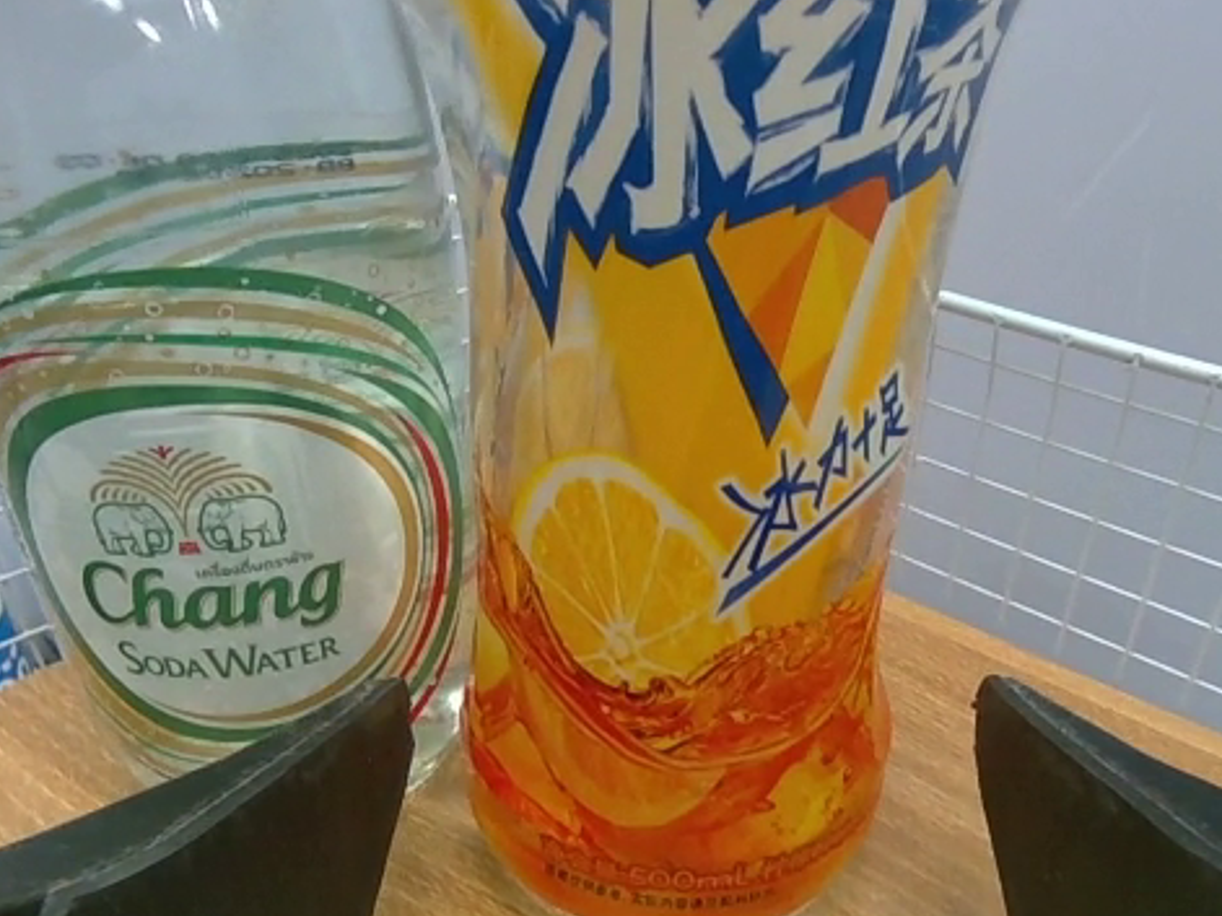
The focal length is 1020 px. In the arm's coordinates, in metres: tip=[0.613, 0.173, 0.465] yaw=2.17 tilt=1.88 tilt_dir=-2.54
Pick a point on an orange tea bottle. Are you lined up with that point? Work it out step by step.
Orange tea bottle: pixel (699, 460)
Spot straight below the gripper: (684, 850)
Error right in the image ≈ 0.001 m
Error up in the image ≈ -0.026 m (measured parallel to the ground, though from here the point appears above the landing spot)
Image right, in the arm's axes = (cos(yaw), sin(yaw)) = (cos(2.17), sin(2.17)) = (-0.564, 0.826)
Image up, in the arm's axes = (-sin(yaw), cos(yaw)) = (-0.826, -0.564)
Move = error right * image right + error up * image up = 0.001 * (-0.564, 0.826) + (-0.026) * (-0.826, -0.564) = (0.021, 0.015) m
Goal = tip + move = (0.613, 0.173) + (0.021, 0.015) = (0.634, 0.188) m
Length of the move = sqrt(0.021^2 + 0.015^2) = 0.026 m
Lined up (within 0.02 m)? 0.026 >= 0.02, so no
